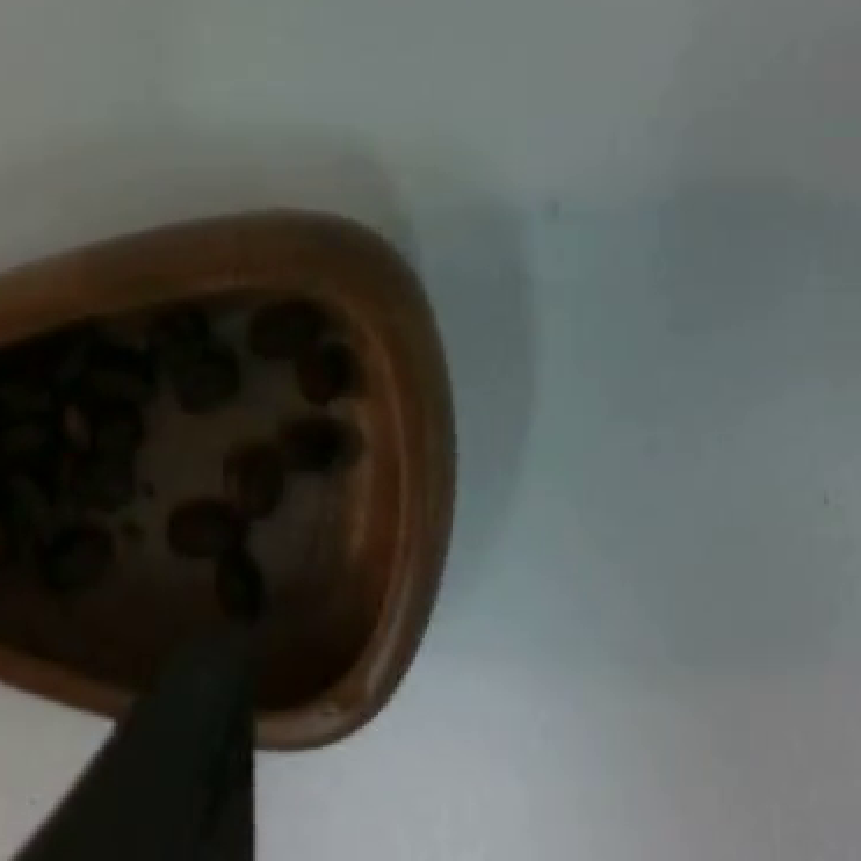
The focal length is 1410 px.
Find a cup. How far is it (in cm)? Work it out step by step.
Location: (131, 467)
Endpoints: (70, 703), (164, 227)
Apparent span = √((164 − 70)² + (703 − 227)²) = 485 px
Physical span ≈ 6.8 cm
Distance = focal length × physical span / apparent span = 1410 × 6.8 / 485 = 19.8 cm
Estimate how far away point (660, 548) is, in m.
0.221
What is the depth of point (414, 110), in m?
0.211
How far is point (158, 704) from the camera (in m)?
0.102
